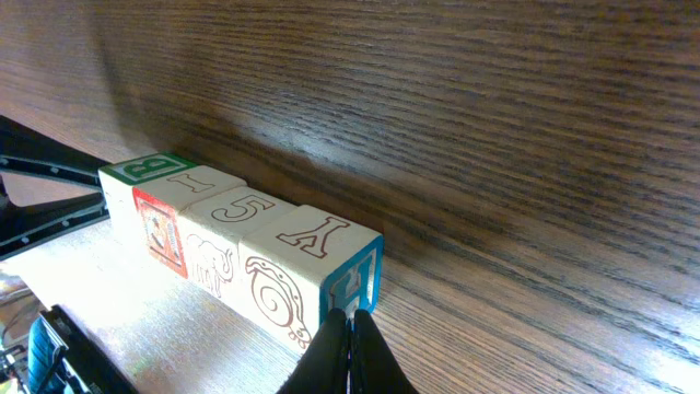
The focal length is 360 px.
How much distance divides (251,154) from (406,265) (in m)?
0.070

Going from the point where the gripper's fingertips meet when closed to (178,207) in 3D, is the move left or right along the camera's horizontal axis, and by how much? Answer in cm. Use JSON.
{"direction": "left", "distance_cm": 5.6}

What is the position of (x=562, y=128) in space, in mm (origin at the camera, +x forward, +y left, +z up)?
(72, -44, 14)

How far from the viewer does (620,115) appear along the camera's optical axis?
66mm

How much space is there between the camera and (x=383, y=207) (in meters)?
0.105

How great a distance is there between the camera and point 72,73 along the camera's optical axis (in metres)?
0.209

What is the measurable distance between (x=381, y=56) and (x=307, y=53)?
0.025 meters

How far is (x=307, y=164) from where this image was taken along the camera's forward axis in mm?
118

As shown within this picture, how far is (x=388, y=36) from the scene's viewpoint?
8.7cm

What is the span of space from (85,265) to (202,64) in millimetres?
300

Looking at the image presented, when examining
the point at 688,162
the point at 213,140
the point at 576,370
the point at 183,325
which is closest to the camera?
the point at 688,162

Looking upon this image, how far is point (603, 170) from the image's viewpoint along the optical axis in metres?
0.070

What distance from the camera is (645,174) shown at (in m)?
0.066

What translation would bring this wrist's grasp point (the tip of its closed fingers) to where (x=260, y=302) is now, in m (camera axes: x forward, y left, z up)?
(0.010, 0.025, 0.003)

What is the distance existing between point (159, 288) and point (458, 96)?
0.764 ft

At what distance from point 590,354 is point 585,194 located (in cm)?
4.0

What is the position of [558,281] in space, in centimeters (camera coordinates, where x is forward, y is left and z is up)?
(8.2, -4.9, -2.0)

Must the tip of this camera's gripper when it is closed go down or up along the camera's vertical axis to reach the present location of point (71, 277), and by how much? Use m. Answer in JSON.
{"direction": "down", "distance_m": 0.055}

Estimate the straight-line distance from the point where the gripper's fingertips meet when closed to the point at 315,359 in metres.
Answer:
0.030

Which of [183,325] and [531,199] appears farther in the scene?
[183,325]

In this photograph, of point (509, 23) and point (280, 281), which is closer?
point (509, 23)

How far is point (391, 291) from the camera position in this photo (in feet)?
0.374

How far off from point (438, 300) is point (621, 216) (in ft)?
0.169

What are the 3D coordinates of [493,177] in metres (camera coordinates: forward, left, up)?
(0.083, -0.035, 0.004)

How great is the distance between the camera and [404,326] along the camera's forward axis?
4.54 inches

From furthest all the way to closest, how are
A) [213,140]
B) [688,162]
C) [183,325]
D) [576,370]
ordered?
[183,325] → [213,140] → [576,370] → [688,162]

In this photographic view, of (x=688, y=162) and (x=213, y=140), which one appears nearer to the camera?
(x=688, y=162)
